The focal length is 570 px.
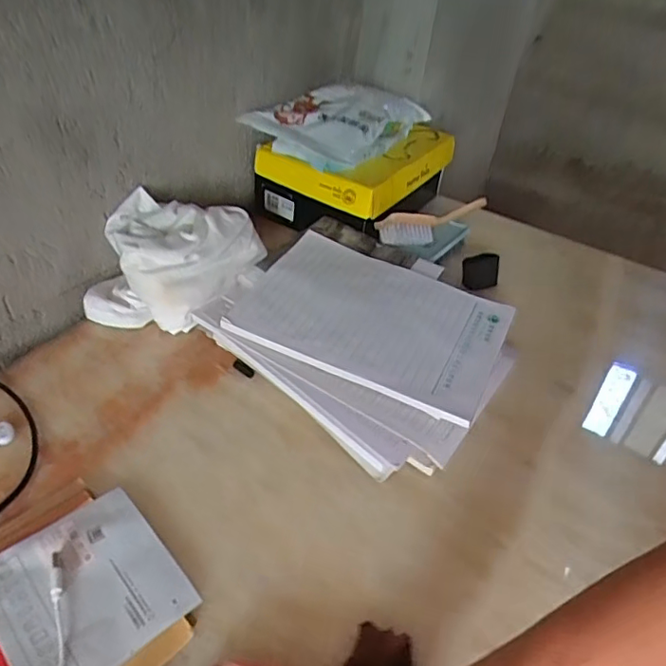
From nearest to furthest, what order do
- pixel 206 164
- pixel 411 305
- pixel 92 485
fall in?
pixel 92 485, pixel 411 305, pixel 206 164

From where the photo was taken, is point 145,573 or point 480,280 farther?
point 480,280

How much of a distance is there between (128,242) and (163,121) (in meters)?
0.155

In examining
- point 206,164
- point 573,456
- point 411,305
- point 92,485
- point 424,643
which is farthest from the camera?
point 206,164

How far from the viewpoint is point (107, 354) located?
0.577m

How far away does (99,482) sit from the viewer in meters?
0.465

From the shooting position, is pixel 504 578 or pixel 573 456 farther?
pixel 573 456

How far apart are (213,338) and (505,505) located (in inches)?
12.81

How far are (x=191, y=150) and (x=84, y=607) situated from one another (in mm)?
507

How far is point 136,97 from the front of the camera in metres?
0.588

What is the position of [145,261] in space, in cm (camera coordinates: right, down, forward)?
(-19.2, -7.3, 58.5)

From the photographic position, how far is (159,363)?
581 mm

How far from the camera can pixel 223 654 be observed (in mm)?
375

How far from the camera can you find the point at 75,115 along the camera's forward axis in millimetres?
533

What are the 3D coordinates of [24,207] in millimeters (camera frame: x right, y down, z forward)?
(-285, -116, 526)

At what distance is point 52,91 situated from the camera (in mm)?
506

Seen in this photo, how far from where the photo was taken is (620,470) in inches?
20.74

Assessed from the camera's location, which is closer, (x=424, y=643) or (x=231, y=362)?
(x=424, y=643)

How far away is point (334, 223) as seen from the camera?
2.353 feet

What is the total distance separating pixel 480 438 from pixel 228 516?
0.788ft

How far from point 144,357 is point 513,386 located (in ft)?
1.234

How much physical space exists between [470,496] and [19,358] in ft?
1.490

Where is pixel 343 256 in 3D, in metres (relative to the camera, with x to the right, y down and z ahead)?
(0.013, -0.090, 0.674)
